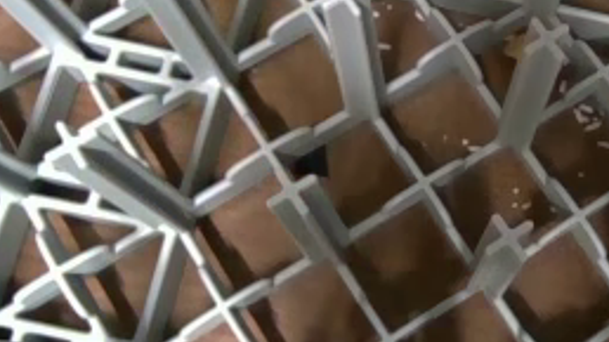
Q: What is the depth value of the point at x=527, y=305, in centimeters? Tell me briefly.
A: Estimated at 25.7 cm.
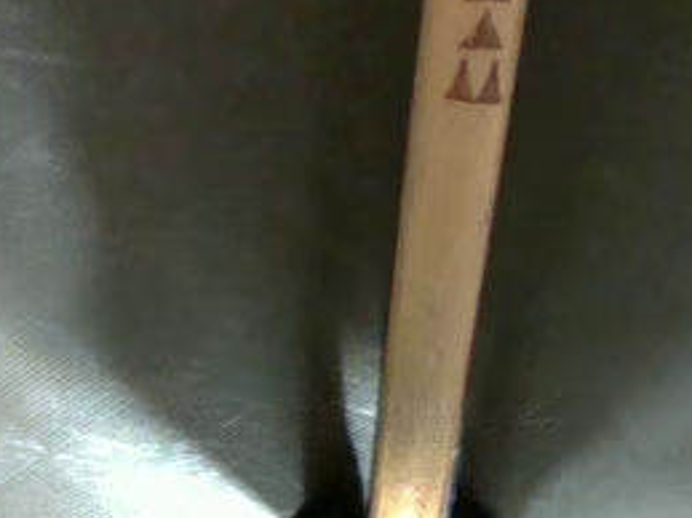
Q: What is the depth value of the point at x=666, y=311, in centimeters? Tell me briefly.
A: Estimated at 7.9 cm.
